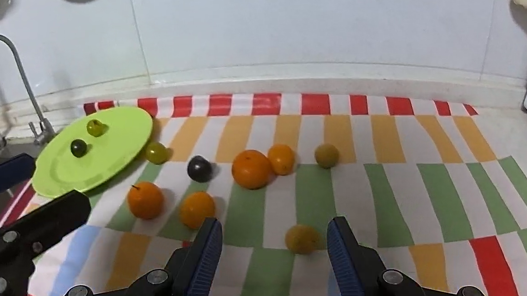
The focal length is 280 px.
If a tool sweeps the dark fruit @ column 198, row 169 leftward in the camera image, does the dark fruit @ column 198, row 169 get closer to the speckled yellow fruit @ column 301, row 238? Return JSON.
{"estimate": "no"}

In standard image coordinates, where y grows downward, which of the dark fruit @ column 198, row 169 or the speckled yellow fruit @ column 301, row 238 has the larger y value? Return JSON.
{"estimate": "the speckled yellow fruit"}

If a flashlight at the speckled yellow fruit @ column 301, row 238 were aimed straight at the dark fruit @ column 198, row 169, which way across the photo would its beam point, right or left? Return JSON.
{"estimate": "left"}

